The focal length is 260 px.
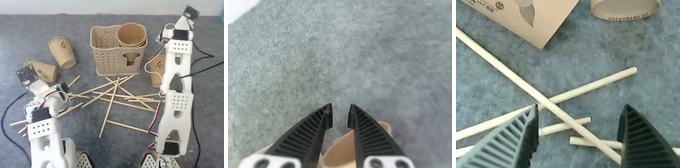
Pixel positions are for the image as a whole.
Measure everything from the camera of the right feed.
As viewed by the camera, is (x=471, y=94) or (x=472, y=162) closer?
(x=472, y=162)

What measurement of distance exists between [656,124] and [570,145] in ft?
0.222

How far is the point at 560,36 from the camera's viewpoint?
19.7 centimetres

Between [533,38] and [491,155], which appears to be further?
[533,38]

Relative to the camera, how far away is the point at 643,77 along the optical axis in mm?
202

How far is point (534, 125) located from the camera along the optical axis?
12.0 centimetres

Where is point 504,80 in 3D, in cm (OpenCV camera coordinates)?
(-4.5, -0.3, 18.5)

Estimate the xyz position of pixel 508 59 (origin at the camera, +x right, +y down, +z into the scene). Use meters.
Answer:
(-0.043, -0.018, 0.188)

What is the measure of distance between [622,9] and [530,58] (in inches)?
3.00

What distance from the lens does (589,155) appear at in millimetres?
185

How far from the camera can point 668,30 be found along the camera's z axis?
0.212m

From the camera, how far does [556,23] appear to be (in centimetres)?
15.3

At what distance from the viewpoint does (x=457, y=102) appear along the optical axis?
0.178 metres

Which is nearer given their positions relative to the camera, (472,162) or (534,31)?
(472,162)

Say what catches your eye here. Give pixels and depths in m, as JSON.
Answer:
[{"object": "long chopstick", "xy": [528, 88], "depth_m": 0.181}]

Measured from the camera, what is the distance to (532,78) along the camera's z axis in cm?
18.8

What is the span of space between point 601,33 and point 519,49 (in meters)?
0.065

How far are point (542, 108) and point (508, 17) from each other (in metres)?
0.067
